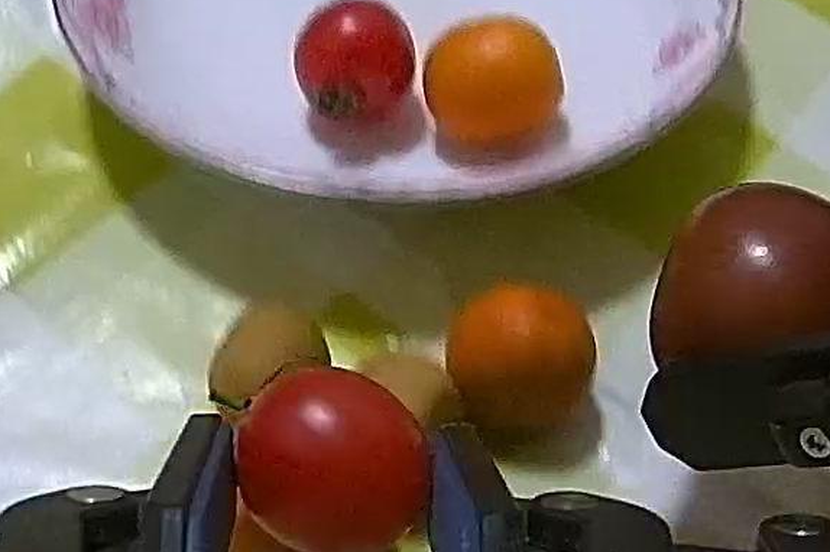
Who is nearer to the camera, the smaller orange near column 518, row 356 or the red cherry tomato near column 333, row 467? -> Out of the smaller orange near column 518, row 356 and the red cherry tomato near column 333, row 467, closest to the camera is the red cherry tomato.
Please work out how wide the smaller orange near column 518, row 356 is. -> Edge to edge, the smaller orange near column 518, row 356 spans 3.0 cm.
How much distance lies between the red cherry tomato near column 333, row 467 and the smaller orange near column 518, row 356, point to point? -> A string stretched from the red cherry tomato near column 333, row 467 to the smaller orange near column 518, row 356 would measure 7.6 cm.
